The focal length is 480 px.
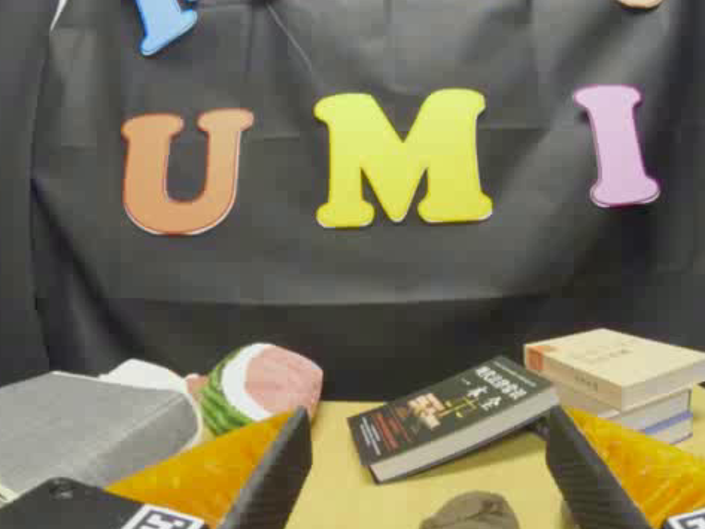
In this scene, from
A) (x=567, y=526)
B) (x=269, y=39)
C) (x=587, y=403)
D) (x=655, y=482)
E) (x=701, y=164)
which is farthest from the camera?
(x=269, y=39)

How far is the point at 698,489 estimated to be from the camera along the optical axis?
80 millimetres

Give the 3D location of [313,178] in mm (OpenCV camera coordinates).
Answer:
(-85, -207, 1005)

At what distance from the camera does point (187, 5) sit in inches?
40.83

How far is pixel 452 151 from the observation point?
3.114 ft

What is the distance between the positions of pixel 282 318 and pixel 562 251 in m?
0.600

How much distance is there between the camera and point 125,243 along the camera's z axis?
105.9 centimetres

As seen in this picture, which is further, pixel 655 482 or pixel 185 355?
pixel 185 355

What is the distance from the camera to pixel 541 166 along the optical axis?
0.921 m

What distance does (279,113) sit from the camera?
1.018 metres

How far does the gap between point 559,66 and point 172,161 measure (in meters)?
0.931

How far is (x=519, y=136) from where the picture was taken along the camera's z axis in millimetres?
929

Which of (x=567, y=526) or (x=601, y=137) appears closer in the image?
(x=567, y=526)

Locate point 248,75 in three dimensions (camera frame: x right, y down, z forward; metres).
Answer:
(-0.262, -0.491, 1.025)

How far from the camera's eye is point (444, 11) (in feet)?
3.071

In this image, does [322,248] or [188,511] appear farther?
[322,248]

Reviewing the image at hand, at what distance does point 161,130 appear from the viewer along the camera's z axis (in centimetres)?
106.0

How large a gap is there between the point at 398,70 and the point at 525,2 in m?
0.375

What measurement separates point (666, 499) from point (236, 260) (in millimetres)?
999

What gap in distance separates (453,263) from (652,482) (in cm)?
87.3

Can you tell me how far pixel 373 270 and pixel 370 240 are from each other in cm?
7.0

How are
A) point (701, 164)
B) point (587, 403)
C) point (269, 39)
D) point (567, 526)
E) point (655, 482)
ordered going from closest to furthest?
point (655, 482) < point (567, 526) < point (587, 403) < point (701, 164) < point (269, 39)

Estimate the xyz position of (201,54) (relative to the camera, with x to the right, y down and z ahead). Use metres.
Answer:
(-0.398, -0.568, 1.040)
